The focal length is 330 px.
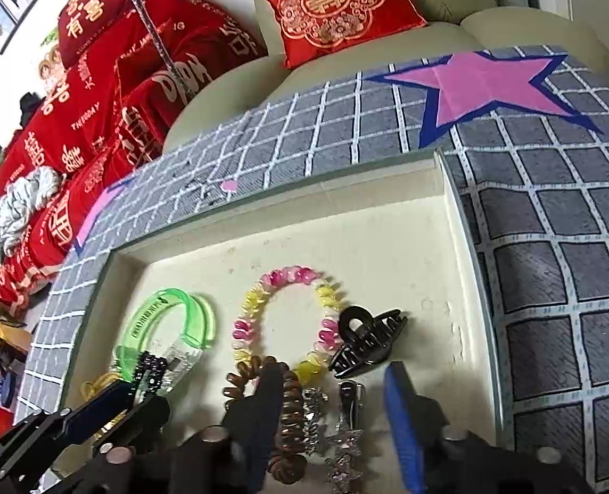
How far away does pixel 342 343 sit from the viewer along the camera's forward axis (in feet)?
0.492

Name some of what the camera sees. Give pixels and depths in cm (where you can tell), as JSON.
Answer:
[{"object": "star clip", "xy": [343, 462], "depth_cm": 11.7}, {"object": "grey checked cloth", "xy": [607, 245], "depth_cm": 12.1}, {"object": "hair tie", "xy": [290, 405]}]

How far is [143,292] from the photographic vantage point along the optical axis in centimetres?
26.2

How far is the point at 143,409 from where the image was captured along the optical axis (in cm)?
14.3

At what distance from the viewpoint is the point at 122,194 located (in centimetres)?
46.8

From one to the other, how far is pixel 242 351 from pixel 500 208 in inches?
6.56

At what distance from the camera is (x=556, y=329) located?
4.42 inches

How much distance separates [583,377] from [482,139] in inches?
6.88

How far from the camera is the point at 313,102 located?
1.120 feet

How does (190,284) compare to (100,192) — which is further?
(100,192)

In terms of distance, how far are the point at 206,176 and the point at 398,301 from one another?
0.258 metres

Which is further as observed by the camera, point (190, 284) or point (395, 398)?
point (190, 284)

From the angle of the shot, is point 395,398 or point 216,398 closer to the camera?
point 395,398

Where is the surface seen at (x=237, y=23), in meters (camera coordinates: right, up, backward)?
(-0.346, 1.100, -1.304)

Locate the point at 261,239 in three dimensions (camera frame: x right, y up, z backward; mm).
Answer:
(-30, 5, -230)

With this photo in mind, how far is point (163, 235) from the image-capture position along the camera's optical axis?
0.827 ft

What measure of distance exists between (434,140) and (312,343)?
17.1cm

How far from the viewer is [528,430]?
94 millimetres
